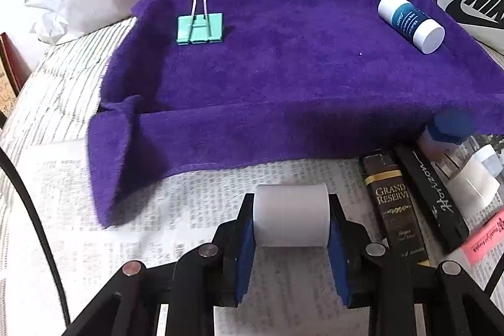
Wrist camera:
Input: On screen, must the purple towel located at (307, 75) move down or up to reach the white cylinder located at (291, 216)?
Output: down
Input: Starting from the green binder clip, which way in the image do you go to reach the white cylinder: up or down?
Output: down
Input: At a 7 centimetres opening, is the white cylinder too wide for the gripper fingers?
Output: no
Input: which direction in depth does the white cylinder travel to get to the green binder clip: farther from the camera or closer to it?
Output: farther
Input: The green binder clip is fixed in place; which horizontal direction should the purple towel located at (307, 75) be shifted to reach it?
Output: left
